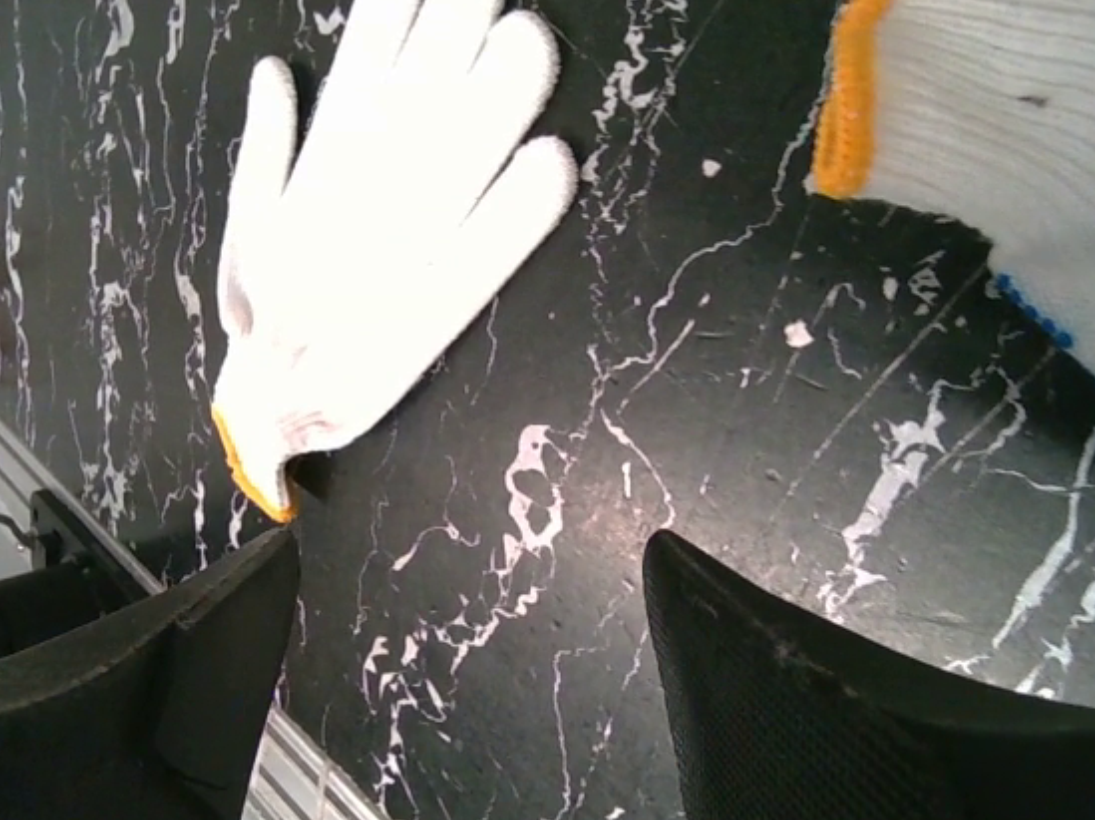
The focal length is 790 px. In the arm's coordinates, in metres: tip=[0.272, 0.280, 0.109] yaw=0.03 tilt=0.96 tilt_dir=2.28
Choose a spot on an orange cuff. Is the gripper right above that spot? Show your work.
Orange cuff: pixel (844, 140)
Where the gripper would land: (698, 473)
Offset right in the image ~ 0.047 m
Offset up in the image ~ 0.076 m
Image right, in the arm's axes = (cos(yaw), sin(yaw)) = (cos(0.03), sin(0.03)) = (1.000, 0.030)
Image up, in the arm's axes = (-sin(yaw), cos(yaw)) = (-0.030, 1.000)
Move = offset right * image right + offset up * image up = 0.047 * (1.000, 0.030) + 0.076 * (-0.030, 1.000) = (0.045, 0.077) m
New position = tip + move = (0.272, 0.280) + (0.045, 0.077) = (0.317, 0.357) m
Distance to move = sqrt(0.045**2 + 0.077**2) = 0.089 m
Lined up (within 0.02 m)? 0.089 >= 0.02, so no
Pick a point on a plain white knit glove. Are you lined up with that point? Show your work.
Plain white knit glove: pixel (365, 250)
Where the gripper would land: (698, 473)
Offset right in the image ~ -0.127 m
Offset up in the image ~ 0.066 m
Image right, in the arm's axes = (cos(yaw), sin(yaw)) = (cos(0.03), sin(0.03)) = (1.000, 0.030)
Image up, in the arm's axes = (-sin(yaw), cos(yaw)) = (-0.030, 1.000)
Move = offset right * image right + offset up * image up = -0.127 * (1.000, 0.030) + 0.066 * (-0.030, 1.000) = (-0.129, 0.062) m
New position = tip + move = (0.272, 0.280) + (-0.129, 0.062) = (0.143, 0.342) m
Distance to move = sqrt((-0.129)**2 + 0.062**2) = 0.143 m
Lined up (within 0.02 m)? 0.143 >= 0.02, so no
